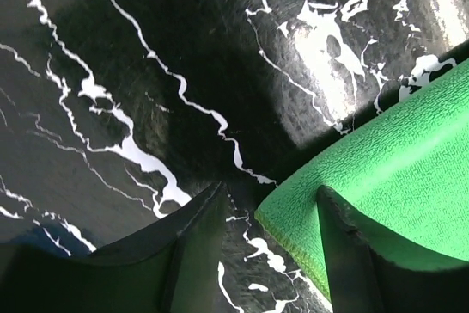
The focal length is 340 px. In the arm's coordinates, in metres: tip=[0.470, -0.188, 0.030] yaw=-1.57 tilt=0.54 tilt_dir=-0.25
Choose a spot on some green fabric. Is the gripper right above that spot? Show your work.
Green fabric: at (449, 168)
Spot straight below the gripper: (270, 189)
Offset right in the image ~ 0.087 m
Offset up in the image ~ 0.008 m
Image right, in the arm's axes = (cos(yaw), sin(yaw)) = (cos(-1.57), sin(-1.57)) = (0.001, -1.000)
Image up, in the arm's axes = (-sin(yaw), cos(yaw)) = (1.000, 0.001)
Move = offset right * image right + offset up * image up = 0.087 * (0.001, -1.000) + 0.008 * (1.000, 0.001) = (0.008, -0.087) m
Target = tip + move = (0.470, -0.188) + (0.008, -0.087) = (0.478, -0.275) m
Length of the move = sqrt(0.008**2 + (-0.087)**2) = 0.087 m
Lined up (within 0.02 m)? 0.087 >= 0.02, so no
